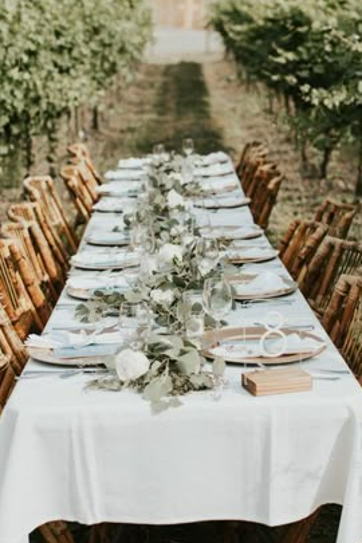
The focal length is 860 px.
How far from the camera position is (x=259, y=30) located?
1130cm

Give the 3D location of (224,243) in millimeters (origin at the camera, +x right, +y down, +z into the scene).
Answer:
(186, -120, 3681)

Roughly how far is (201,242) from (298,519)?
4.04ft

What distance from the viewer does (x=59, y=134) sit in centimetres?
1100

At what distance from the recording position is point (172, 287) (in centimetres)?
281

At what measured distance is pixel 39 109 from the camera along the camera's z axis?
773 cm

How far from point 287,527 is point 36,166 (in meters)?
8.02

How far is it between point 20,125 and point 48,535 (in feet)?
18.0

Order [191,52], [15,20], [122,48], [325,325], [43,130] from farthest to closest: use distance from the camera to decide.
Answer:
[191,52], [122,48], [43,130], [15,20], [325,325]

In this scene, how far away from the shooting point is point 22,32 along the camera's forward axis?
6731 millimetres

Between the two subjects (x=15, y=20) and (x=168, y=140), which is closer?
(x=15, y=20)

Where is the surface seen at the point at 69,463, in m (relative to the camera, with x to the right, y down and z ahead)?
(-0.30, 0.52, 2.30)

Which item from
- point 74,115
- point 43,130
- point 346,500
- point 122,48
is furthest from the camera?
point 122,48

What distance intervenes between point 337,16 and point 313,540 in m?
4.17

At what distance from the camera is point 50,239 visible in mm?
4602

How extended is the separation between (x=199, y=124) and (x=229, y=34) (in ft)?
15.6

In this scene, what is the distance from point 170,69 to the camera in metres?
25.3

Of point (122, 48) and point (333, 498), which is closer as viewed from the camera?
point (333, 498)

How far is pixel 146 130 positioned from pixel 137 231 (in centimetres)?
992

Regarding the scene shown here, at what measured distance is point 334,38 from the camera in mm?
6419

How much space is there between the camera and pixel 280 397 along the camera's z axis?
2.29 m

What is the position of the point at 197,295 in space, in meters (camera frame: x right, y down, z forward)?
(0.06, 0.08, 2.95)

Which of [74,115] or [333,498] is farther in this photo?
[74,115]
